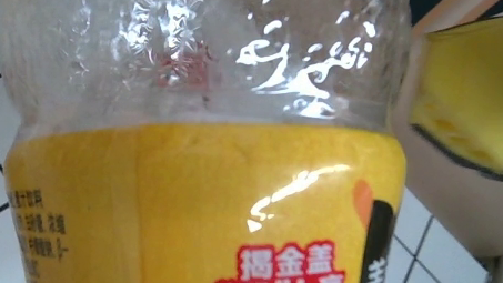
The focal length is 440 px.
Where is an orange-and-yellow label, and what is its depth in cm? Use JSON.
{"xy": [205, 261], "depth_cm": 4.3}
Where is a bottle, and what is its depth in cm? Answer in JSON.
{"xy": [205, 53], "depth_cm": 5.6}
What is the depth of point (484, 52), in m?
0.143
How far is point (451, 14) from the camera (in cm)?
50.8
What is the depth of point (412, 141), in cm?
60.0
